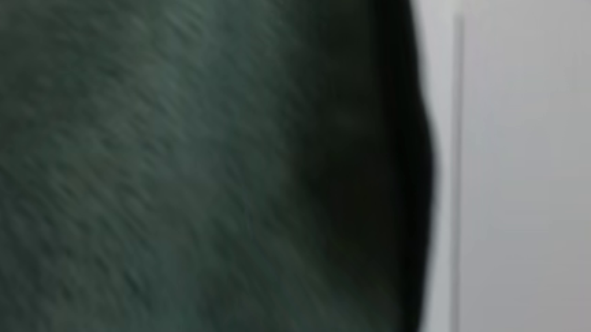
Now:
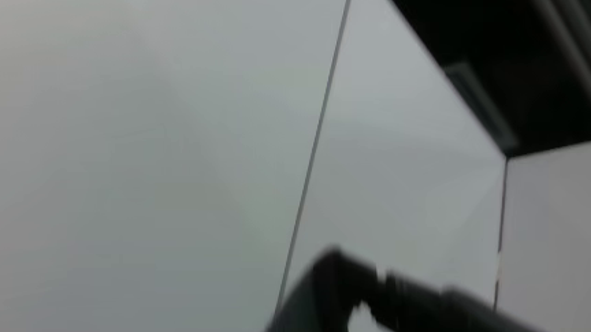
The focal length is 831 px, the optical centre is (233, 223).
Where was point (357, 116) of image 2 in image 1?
out of view
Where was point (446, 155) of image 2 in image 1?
out of view
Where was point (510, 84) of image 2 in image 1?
out of view
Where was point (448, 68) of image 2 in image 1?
out of view
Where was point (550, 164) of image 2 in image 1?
out of view
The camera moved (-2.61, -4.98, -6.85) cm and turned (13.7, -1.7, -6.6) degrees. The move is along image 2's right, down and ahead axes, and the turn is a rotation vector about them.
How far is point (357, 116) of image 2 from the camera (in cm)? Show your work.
Same point in image 1: out of view, so can't triangulate
Depth by eye ≈ 88.6 cm
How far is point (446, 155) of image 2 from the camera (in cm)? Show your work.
Same point in image 1: out of view, so can't triangulate
Depth by eye ≈ 103.1 cm
